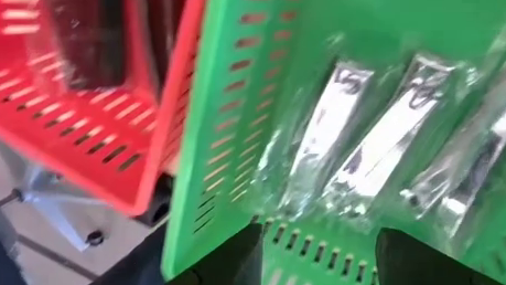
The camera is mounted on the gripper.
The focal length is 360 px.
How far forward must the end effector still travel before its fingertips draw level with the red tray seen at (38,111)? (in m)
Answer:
Looks like 0.052 m.
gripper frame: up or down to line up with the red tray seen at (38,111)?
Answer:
Move the gripper up.
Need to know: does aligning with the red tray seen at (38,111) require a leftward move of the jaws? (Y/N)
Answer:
Y
